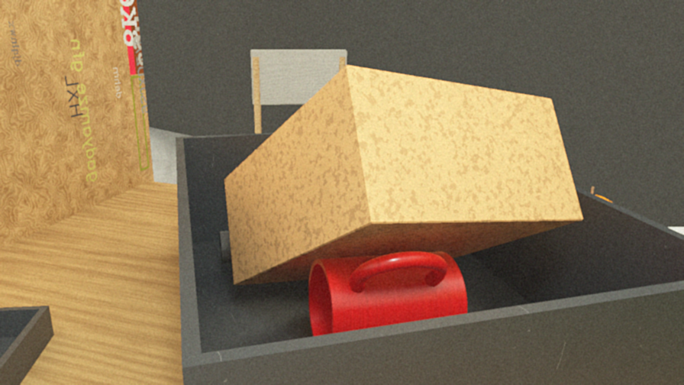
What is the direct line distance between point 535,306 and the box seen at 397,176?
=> 9.8 centimetres.
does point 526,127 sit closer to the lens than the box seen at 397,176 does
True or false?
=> False.
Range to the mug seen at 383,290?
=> 34.8 centimetres.
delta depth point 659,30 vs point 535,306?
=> 225.4 centimetres.
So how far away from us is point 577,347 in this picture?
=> 26.4 centimetres.
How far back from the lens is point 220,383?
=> 21.4 centimetres.
